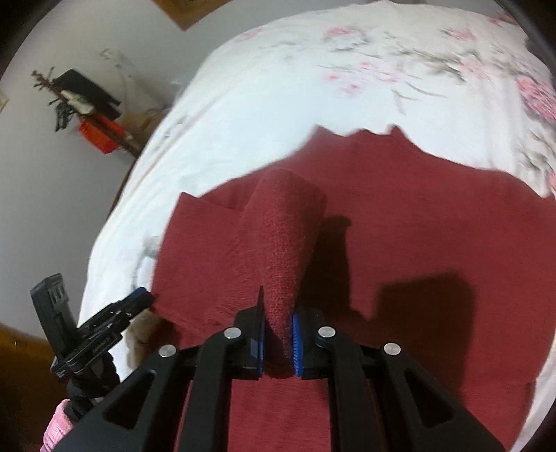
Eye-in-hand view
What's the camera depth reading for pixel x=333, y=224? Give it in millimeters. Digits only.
202
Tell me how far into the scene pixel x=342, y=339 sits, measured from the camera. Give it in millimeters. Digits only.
69
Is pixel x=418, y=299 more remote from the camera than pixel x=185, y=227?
no
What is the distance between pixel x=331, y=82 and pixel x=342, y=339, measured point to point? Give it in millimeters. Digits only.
416
